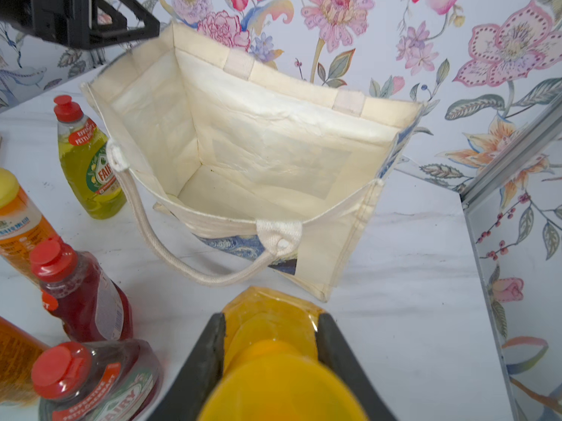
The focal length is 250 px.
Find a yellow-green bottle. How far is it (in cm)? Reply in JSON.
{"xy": [89, 158], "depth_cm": 38.3}
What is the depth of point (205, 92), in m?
0.364
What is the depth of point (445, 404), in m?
0.362
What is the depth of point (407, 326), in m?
0.424
